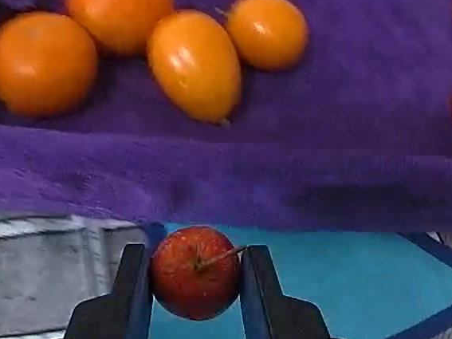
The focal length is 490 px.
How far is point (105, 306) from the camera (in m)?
0.089
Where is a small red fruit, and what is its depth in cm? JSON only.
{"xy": [195, 266], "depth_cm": 10.8}
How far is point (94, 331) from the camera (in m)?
0.082
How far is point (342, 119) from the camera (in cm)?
19.6
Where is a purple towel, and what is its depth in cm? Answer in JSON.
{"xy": [337, 162], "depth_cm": 14.5}
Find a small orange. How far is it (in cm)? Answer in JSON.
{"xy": [41, 61], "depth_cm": 16.1}
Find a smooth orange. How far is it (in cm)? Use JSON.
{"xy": [266, 25], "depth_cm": 18.8}
